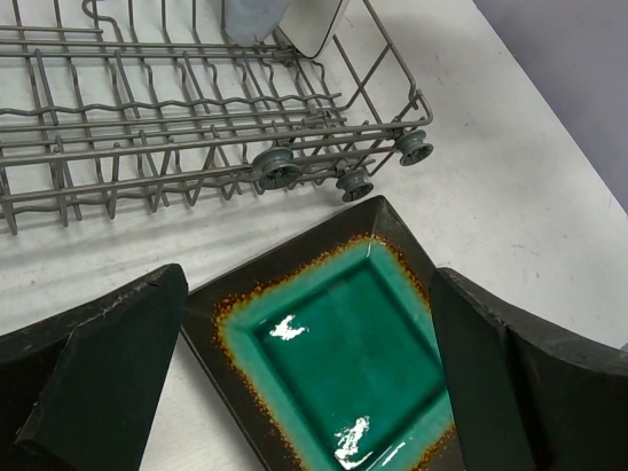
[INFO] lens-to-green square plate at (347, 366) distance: 13.1 inches
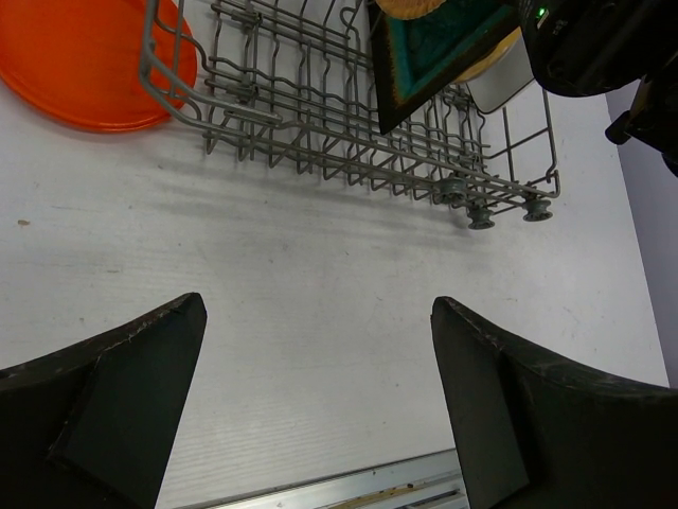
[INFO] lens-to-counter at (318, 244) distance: 15.9 inches
